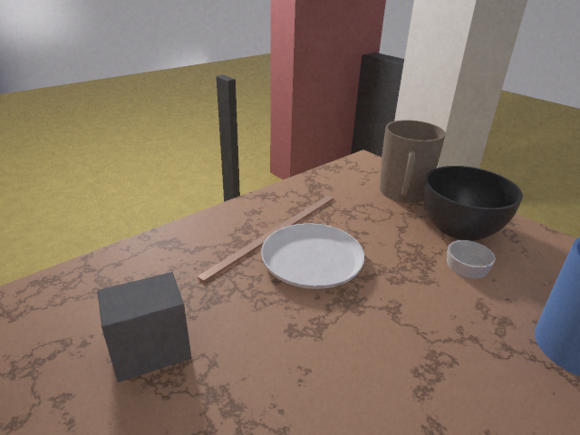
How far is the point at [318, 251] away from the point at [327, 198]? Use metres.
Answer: 0.145
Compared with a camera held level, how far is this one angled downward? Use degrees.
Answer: 32
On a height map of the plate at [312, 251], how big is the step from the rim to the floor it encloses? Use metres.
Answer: 0.011
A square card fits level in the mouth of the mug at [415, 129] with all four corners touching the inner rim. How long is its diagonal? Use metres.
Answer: 0.086
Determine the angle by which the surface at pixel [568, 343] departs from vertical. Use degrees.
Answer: 1
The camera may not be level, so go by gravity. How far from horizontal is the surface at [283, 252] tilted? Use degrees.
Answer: 0
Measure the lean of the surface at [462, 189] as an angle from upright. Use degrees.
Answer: 20
